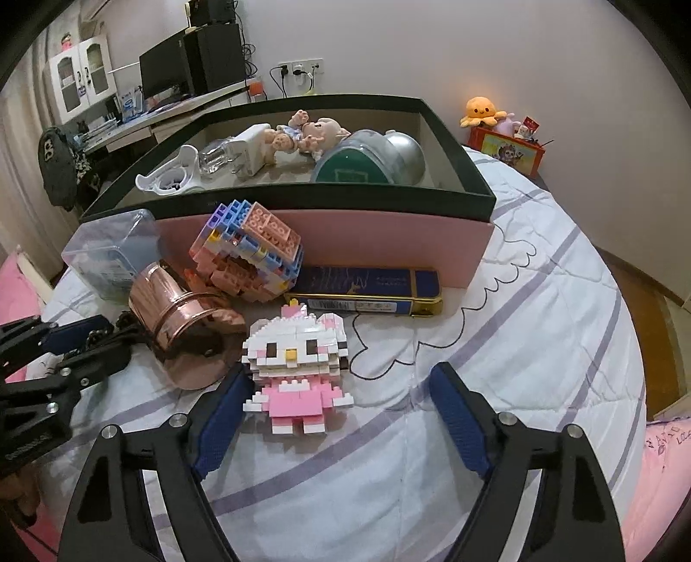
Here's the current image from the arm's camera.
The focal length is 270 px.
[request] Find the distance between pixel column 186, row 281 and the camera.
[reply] 0.109 m
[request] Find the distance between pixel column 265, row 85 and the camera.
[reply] 1.065 m
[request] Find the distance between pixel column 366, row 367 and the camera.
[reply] 0.118 m
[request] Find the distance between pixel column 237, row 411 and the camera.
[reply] 0.091 m
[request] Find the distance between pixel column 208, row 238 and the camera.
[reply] 0.101 m
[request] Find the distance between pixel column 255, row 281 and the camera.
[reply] 0.121 m
